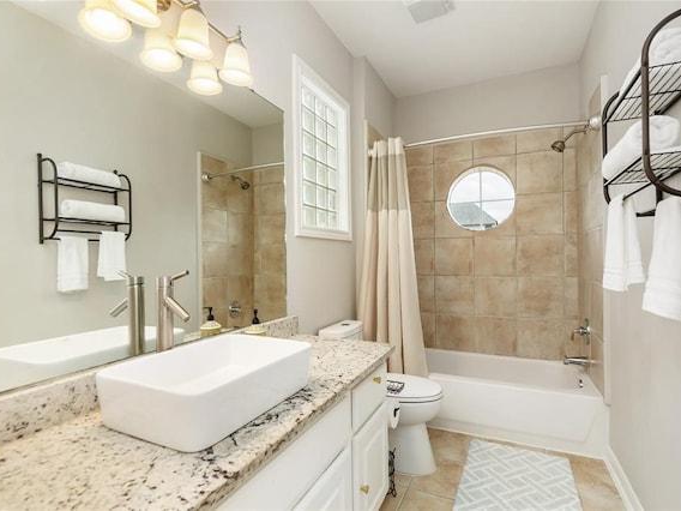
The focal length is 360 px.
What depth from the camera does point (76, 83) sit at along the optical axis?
100 centimetres

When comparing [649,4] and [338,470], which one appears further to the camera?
[649,4]

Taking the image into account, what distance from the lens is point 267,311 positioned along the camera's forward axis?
1743mm

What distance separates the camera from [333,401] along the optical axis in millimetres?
1040

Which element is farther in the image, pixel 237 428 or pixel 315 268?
pixel 315 268

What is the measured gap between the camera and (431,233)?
3.11 m

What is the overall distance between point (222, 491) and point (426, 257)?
2710mm

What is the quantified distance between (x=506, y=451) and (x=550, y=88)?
2.68 metres

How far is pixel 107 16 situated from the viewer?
105cm

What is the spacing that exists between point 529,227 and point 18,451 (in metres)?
3.02

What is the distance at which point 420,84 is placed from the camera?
3042mm

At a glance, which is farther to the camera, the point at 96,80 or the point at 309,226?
the point at 309,226

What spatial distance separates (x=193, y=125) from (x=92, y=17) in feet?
1.38

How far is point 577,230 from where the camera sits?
2614mm

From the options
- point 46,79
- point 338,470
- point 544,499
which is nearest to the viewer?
point 46,79

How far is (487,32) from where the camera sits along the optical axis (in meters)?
2.32

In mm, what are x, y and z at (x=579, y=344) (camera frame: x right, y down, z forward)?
(1764, 658, 2552)

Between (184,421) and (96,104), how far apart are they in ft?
3.01

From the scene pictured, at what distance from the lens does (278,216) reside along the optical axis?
70.9 inches

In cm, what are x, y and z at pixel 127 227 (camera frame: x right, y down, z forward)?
(-67, -9, 114)

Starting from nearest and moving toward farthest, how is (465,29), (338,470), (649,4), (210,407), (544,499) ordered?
(210,407)
(338,470)
(649,4)
(544,499)
(465,29)

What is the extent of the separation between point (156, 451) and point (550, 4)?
9.16ft

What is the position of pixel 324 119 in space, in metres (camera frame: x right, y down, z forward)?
(-0.10, -0.91, 2.39)
